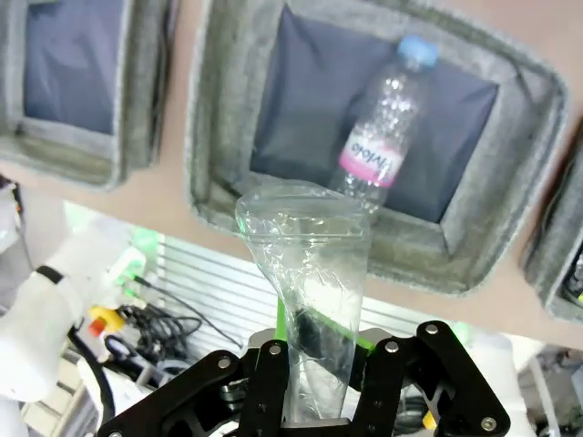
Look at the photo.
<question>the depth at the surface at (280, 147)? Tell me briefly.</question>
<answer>Seen from the camera, the surface at (280, 147) lies at a depth of 31.6 centimeters.</answer>
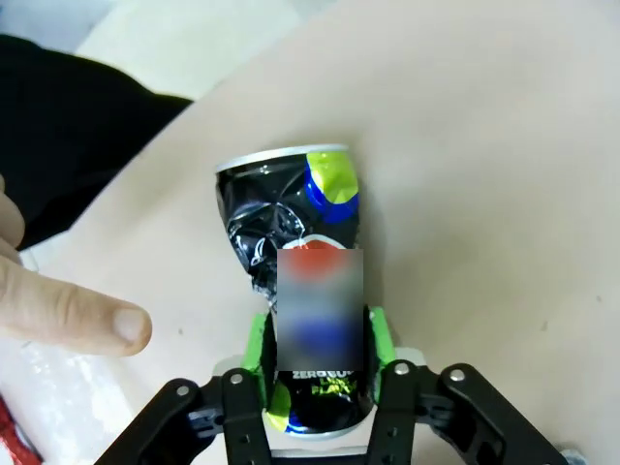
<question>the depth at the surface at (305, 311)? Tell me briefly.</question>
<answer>Seen from the camera, the surface at (305, 311) lies at a depth of 12.9 centimeters.</answer>
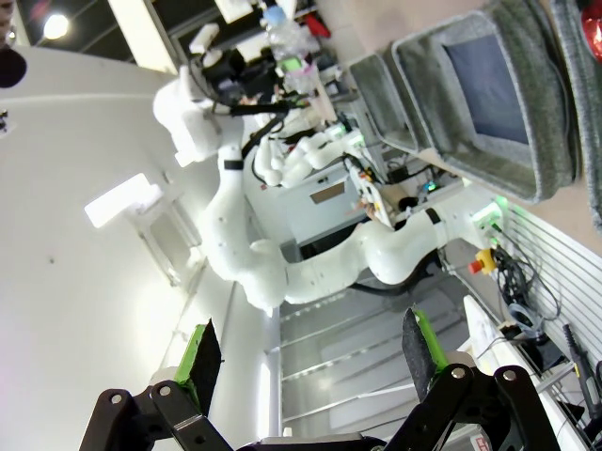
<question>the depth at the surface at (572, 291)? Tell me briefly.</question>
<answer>Seen from the camera, the surface at (572, 291) lies at a depth of 57.0 centimeters.</answer>
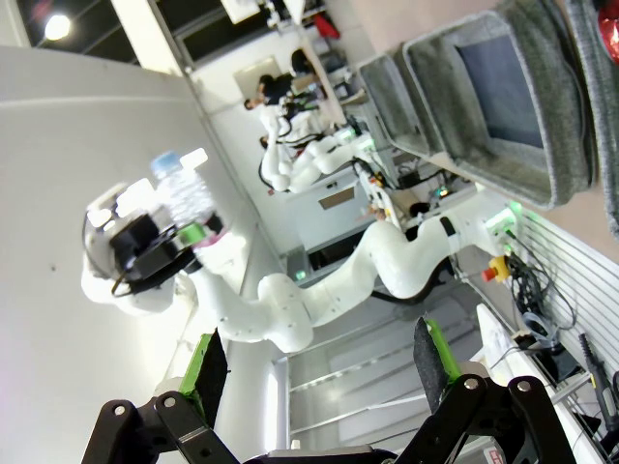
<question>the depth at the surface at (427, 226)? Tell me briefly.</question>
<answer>Seen from the camera, the surface at (427, 226) lies at a depth of 87.1 centimeters.</answer>
